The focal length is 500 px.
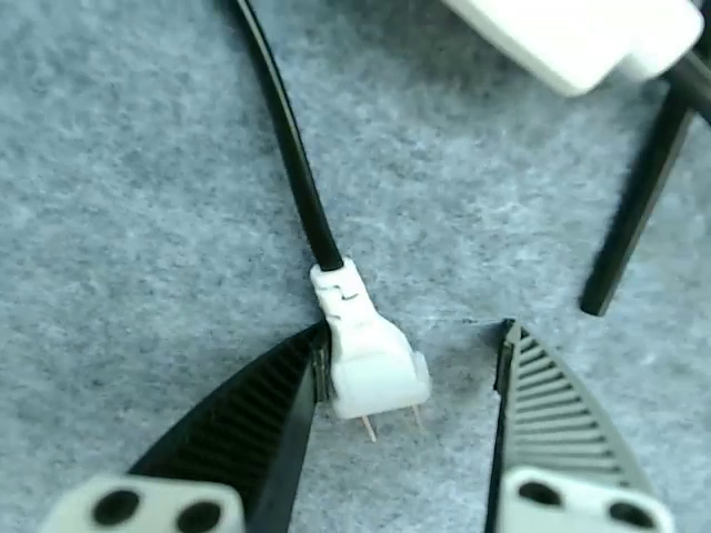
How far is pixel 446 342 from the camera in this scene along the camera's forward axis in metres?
0.13

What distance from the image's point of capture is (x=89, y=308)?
4.94 inches

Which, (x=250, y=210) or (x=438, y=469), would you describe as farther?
(x=438, y=469)

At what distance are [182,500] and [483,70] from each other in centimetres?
9.2

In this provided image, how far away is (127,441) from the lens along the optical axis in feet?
0.49

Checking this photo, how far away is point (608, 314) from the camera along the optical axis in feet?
0.43

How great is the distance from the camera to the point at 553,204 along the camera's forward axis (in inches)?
4.52

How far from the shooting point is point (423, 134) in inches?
4.15

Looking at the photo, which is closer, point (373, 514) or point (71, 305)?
point (71, 305)

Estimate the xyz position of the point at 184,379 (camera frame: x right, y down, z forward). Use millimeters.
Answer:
(-47, 31, 139)

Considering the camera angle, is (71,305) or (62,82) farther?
(71,305)

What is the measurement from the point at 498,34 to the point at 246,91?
0.05m

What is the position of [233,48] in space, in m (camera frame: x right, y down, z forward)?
(-0.023, -0.042, 0.096)

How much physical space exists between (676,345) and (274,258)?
0.11 meters

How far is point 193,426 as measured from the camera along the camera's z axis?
0.09 m

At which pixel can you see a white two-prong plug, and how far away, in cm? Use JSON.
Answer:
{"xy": [371, 366], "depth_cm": 12.1}

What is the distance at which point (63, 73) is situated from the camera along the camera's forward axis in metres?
0.10

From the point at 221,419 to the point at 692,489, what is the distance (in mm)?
164
